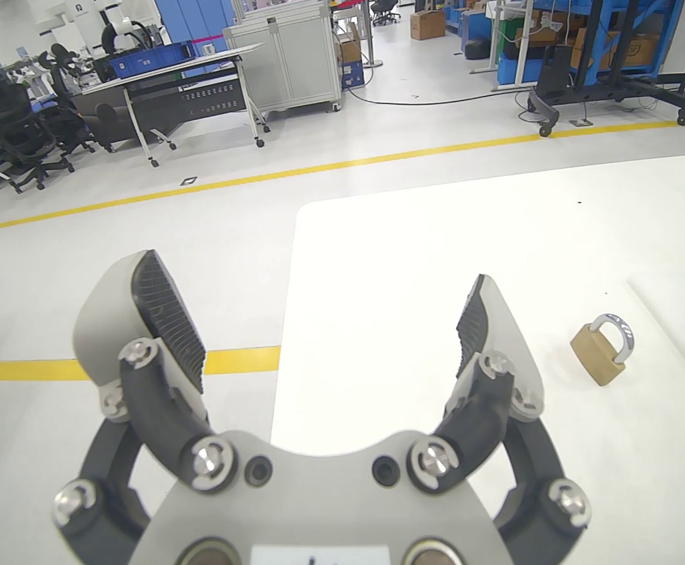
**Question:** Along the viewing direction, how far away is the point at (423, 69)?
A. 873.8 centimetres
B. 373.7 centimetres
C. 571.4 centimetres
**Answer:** B.

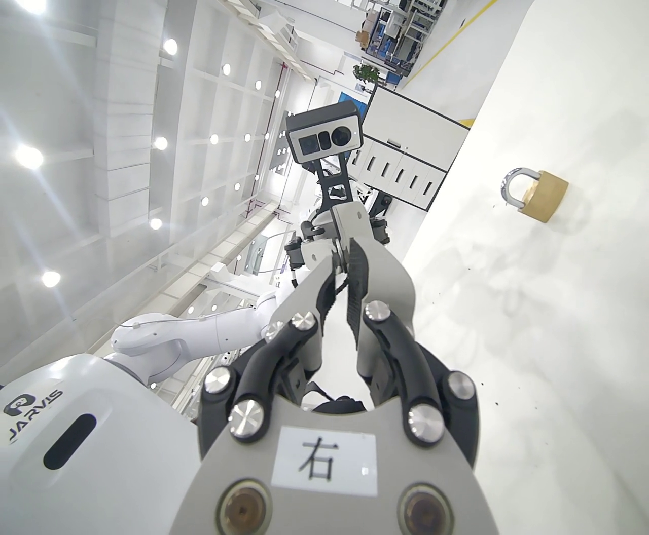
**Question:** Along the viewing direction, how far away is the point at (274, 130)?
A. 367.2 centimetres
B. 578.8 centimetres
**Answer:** B.

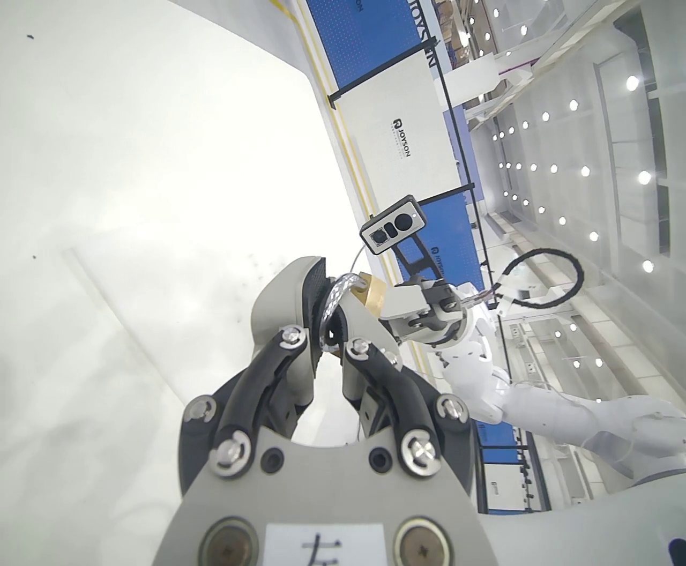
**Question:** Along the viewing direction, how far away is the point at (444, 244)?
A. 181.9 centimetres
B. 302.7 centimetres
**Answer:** B.

